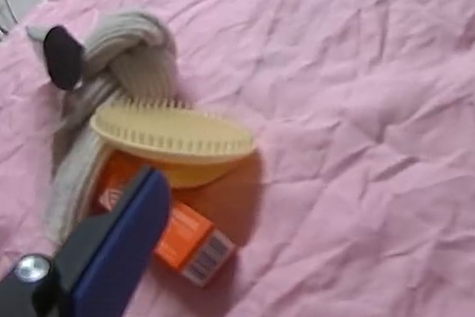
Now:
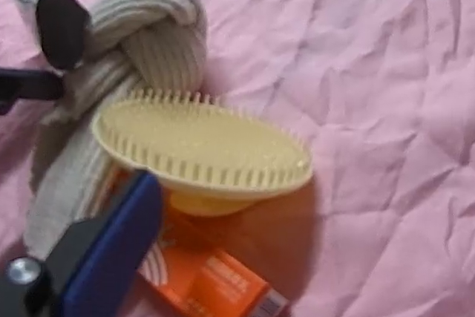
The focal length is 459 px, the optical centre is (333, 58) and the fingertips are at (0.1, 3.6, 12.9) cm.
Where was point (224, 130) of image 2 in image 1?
[190, 123]
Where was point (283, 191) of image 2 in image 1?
[229, 161]
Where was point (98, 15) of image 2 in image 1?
[89, 46]
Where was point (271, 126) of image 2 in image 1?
[231, 122]
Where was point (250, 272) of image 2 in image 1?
[201, 217]
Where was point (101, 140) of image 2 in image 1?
[97, 129]
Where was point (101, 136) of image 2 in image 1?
[97, 127]
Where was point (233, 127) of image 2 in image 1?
[198, 122]
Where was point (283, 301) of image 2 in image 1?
[232, 245]
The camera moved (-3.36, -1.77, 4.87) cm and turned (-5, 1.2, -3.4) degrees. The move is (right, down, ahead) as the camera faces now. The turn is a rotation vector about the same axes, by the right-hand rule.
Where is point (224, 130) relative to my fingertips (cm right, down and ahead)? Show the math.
Match in image 1: (190, 123)
Lens distortion: small
With the camera's turn undone = (190, 123) rotated by (5, -1.2, 3.4) degrees = (178, 74)
Disparity in y = 74 - 130 = -56 px
Pixels from centre = 74 - 58 = 16 px
Depth = (focal length · move down - pixels from centre · move ahead) / disparity = (459 · (-1.77) - 16 · 4.87) / (-56) = (-812.43 - 77.92) / (-56) = -890.35 / (-56) = 15.9 cm
Right of the camera ≈ -3.9 cm
Down from the camera ≈ 2.6 cm
Offset = (right, down, depth) - fingertips = (-3.9, 2.6, 15.9) - (0.1, 3.6, 12.9) = (-4.0, -1.0, 3.0) cm
Is that point where the fingertips would close? no
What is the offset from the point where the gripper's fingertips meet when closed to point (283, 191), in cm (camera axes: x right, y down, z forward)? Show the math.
Match in image 1: (229, 161)
Lens distortion: small
With the camera's turn undone = (229, 161) rotated by (5, -1.2, 3.4) degrees = (216, 114)
Disparity in y = 114 - 191 = -77 px
Pixels from centre = 114 - 58 = 56 px
Depth = (focal length · move down - pixels from centre · move ahead) / disparity = (459 · (-1.77) - 56 · 4.87) / (-77) = (-812.43 - 272.72) / (-77) = -1085.15 / (-77) = 14.1 cm
Right of the camera ≈ -1.6 cm
Down from the camera ≈ 4.2 cm
Offset = (right, down, depth) - fingertips = (-1.6, 4.2, 14.1) - (0.1, 3.6, 12.9) = (-1.7, 0.6, 1.2) cm
Is that point where the fingertips would close? maybe
